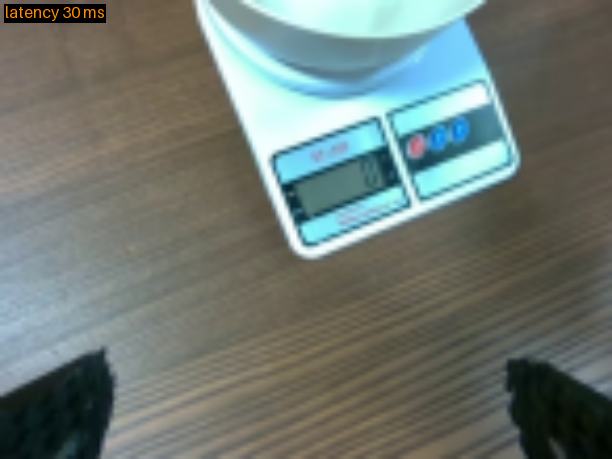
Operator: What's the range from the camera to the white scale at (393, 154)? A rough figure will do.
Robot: approx. 25 cm
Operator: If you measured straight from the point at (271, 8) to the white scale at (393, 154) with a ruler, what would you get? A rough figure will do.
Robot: approx. 10 cm
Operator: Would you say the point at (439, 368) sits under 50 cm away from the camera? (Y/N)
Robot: Y
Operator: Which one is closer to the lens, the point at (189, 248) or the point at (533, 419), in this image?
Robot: the point at (533, 419)
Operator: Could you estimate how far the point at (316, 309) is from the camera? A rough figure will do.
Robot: approx. 25 cm
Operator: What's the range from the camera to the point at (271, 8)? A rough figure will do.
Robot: approx. 23 cm
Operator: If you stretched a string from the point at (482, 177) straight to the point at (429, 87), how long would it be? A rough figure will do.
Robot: approx. 6 cm
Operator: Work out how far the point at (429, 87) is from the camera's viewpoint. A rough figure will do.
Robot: approx. 25 cm
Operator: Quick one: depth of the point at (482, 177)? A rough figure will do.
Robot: approx. 25 cm
